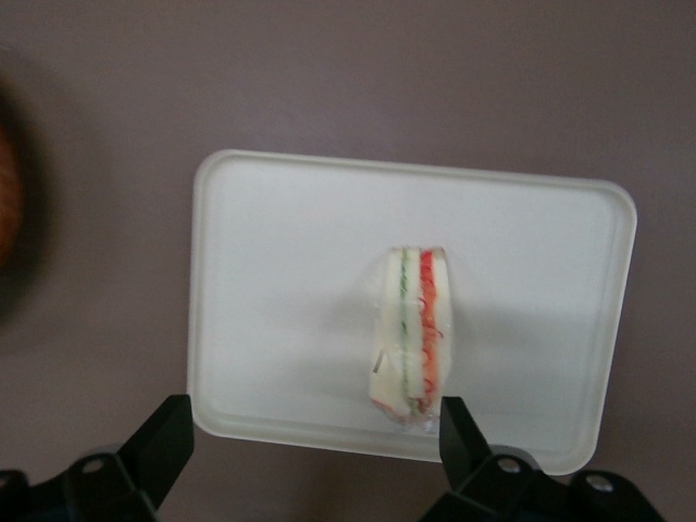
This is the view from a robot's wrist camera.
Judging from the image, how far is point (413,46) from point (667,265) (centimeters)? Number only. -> 28.8
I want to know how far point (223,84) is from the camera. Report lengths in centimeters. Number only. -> 36.8
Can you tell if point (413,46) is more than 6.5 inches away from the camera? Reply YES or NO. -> YES
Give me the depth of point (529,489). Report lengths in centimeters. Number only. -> 9.6
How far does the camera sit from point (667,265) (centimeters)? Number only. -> 36.1
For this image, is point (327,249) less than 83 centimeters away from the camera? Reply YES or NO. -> YES
